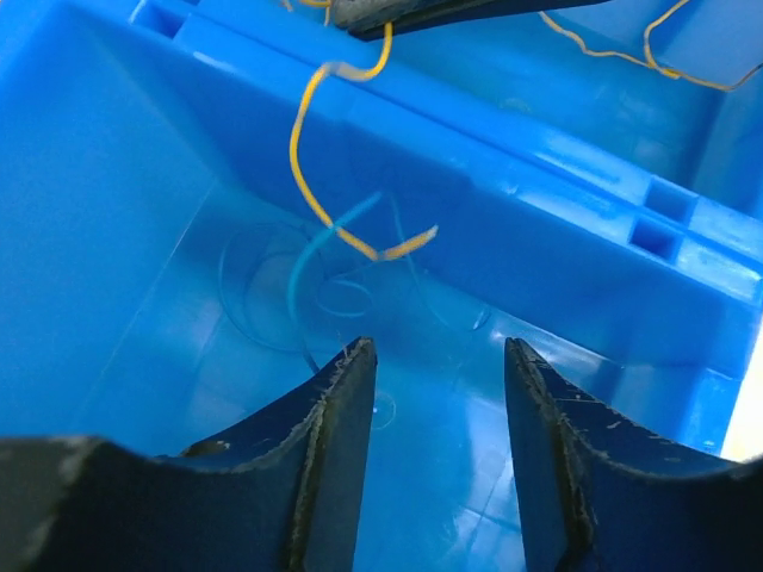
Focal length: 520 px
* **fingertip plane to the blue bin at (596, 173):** 0.022 metres
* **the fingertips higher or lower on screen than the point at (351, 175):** lower
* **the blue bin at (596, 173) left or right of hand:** right
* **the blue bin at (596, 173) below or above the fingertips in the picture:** above
